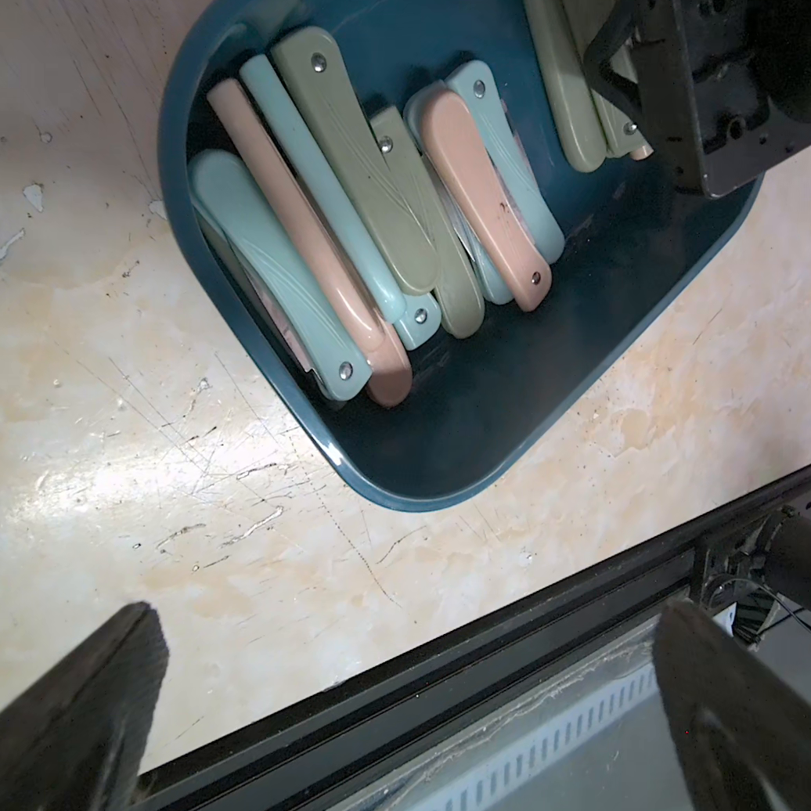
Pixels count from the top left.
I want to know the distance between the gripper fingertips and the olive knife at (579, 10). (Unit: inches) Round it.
9 in.
